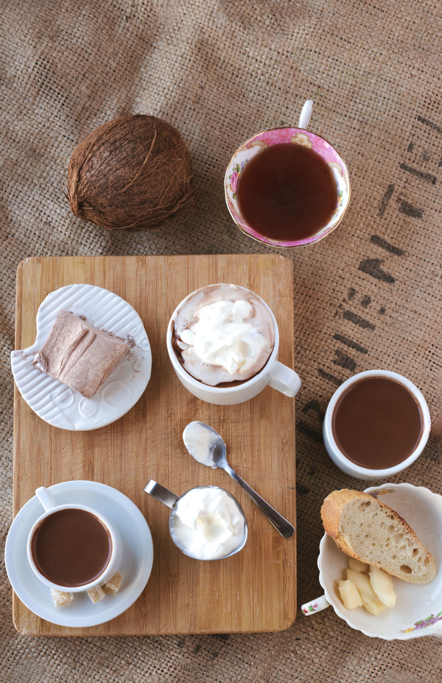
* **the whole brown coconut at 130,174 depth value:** 64 centimetres
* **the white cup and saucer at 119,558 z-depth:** 56 centimetres
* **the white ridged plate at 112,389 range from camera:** 60 centimetres
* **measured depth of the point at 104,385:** 60 centimetres
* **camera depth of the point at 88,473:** 61 centimetres
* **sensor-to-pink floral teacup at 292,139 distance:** 66 centimetres
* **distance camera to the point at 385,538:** 62 centimetres
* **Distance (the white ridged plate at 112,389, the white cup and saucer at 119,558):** 13 centimetres
